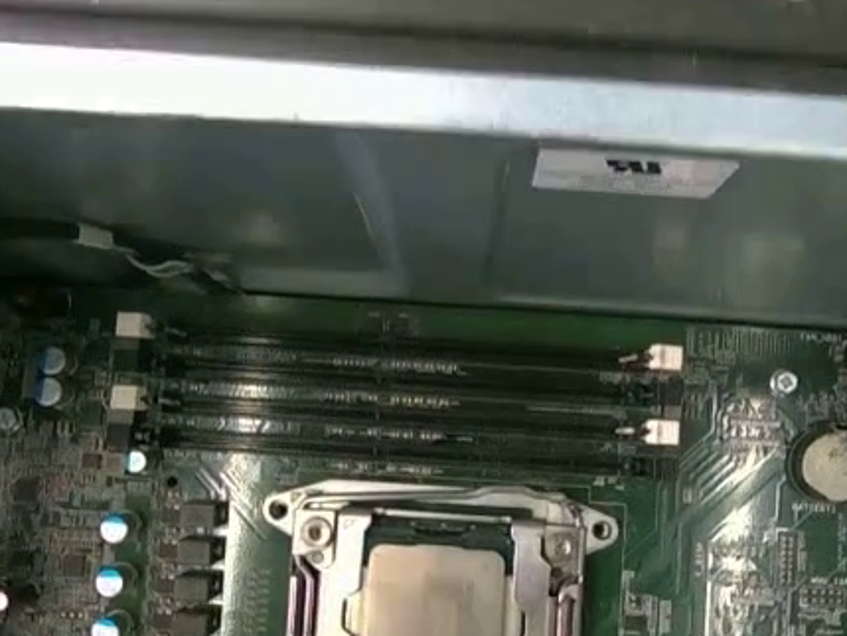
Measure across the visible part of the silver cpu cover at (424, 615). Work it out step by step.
Physical span ≈ 8.2 cm
Opposite edges: (289, 606), (579, 627)
Apparent span = sqrt((579 - 289)^2 + (627 - 606)^2) = 291 px
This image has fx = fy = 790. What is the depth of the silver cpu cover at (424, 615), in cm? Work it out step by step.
Distance from the camera = focal length * physical span / apparent span = 790 * 8.2 / 291 = 22.3 cm
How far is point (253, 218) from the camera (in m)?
0.170
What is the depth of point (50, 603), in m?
0.225
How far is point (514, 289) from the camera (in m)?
0.205
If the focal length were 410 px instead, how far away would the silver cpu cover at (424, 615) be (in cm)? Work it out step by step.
Distance from the camera = focal length * physical span / apparent span = 410 * 8.2 / 291 = 11.6 cm
